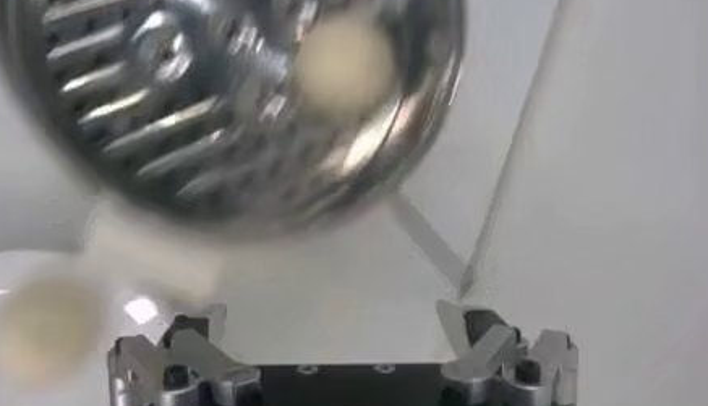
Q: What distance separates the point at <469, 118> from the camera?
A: 63.5cm.
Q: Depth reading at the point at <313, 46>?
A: That's 36.9cm.
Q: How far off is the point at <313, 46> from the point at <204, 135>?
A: I get 9.8cm.
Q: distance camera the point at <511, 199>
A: The point at <511, 199> sits about 62.2cm away.
